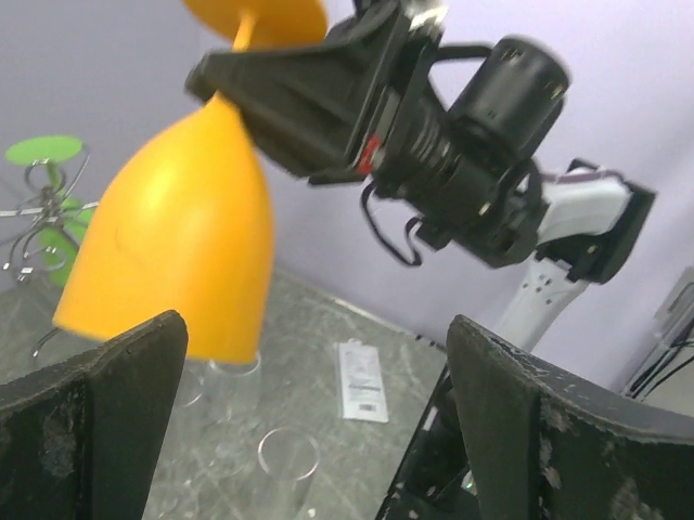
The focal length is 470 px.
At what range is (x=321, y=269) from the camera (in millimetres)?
1030

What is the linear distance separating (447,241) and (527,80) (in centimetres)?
11.9

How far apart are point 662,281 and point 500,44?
2.092 ft

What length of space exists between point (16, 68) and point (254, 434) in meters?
0.622

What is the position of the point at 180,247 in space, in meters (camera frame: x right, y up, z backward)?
(-0.063, 0.005, -0.175)

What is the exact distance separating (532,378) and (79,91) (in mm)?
863

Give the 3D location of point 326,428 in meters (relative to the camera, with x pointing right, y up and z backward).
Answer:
(-0.030, -0.252, -0.695)

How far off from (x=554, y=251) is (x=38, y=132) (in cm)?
76.8

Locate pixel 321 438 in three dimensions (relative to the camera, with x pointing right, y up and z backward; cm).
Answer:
(-3.8, -26.0, -67.8)

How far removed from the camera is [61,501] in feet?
0.259

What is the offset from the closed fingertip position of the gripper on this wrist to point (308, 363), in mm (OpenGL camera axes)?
(-56, -159, -651)

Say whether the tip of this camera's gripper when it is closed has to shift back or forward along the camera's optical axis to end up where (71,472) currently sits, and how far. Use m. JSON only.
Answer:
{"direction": "back", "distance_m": 0.067}

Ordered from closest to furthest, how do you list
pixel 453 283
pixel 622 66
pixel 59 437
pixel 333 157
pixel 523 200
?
pixel 59 437
pixel 333 157
pixel 523 200
pixel 622 66
pixel 453 283

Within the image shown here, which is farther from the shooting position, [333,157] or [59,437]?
[333,157]

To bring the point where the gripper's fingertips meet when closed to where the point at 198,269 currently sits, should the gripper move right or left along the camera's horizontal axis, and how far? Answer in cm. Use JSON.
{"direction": "left", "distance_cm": 4.6}

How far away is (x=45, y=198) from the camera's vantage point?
1.421 ft

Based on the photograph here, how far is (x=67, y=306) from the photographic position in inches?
6.84

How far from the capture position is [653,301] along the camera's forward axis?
0.780m

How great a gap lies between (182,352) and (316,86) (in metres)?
0.152

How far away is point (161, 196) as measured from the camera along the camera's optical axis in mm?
177

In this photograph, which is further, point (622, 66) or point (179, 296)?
point (622, 66)

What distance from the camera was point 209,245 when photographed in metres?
0.179

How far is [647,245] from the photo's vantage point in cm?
75.1

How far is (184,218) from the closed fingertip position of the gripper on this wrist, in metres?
0.068

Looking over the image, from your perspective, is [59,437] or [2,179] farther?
[2,179]

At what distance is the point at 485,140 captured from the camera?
0.974 feet

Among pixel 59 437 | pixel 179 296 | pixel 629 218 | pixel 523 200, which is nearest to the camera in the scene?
pixel 59 437
